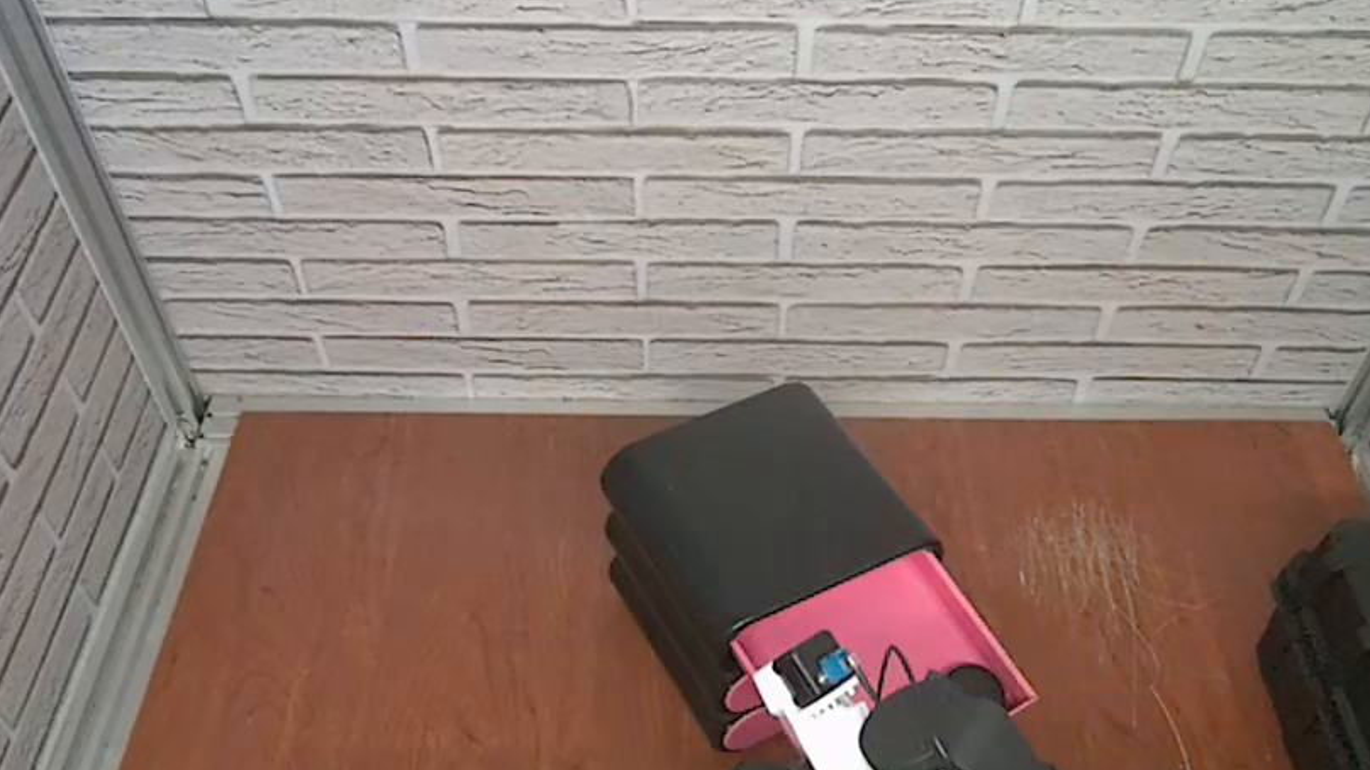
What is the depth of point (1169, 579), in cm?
110.7
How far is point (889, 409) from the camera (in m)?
1.264
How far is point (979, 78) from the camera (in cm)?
99.4
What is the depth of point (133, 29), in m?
0.960
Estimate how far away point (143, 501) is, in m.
1.203
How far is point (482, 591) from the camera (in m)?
1.091
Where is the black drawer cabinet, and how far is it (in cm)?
(729, 523), 96.2 cm
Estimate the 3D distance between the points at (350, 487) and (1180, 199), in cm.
80.5
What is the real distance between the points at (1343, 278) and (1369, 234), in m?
0.051
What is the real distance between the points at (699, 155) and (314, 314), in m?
0.412
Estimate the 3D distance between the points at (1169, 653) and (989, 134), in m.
0.469
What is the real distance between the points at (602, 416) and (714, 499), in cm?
32.4
